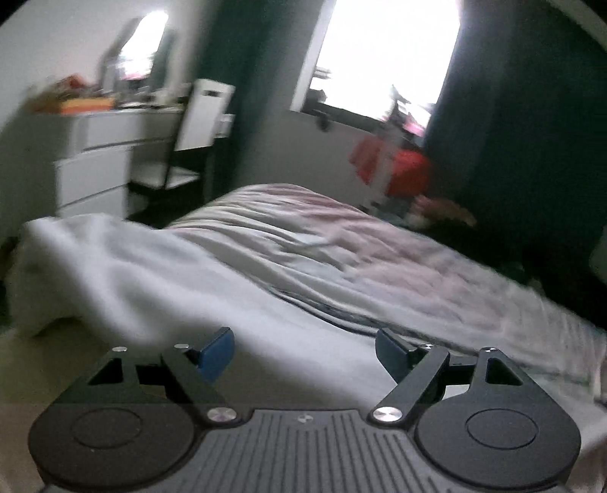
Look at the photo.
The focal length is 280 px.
closest to cam between point (475, 282) and point (454, 192)?
Answer: Point (475, 282).
Figure out the depth difference between point (254, 140) and the closer point (469, 107)
(Unit: m) Round it.
Answer: 0.6 m.
Range to point (233, 74) (m)? Round it.
Answer: 1.6 m.
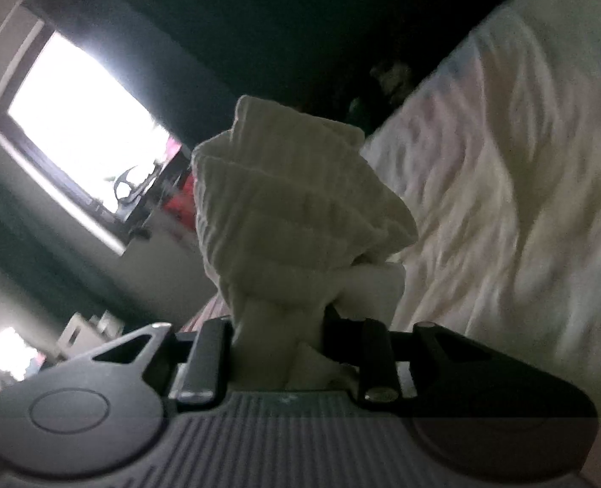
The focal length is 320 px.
closest to cam between point (31, 201) and point (542, 321)?
Answer: Point (542, 321).
Range to point (206, 93) (m)? Round it.
Answer: 1.4 m.
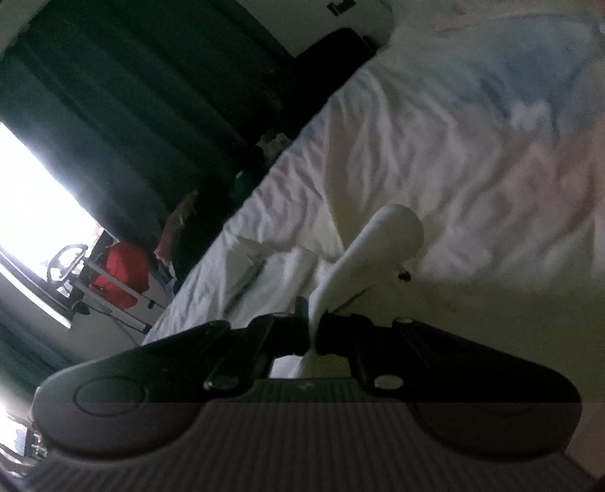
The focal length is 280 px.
closest to cam between point (107, 71) and point (386, 75)?
Answer: Point (386, 75).
Range to point (141, 78) (m)? Round it.
Answer: 1.1 m.
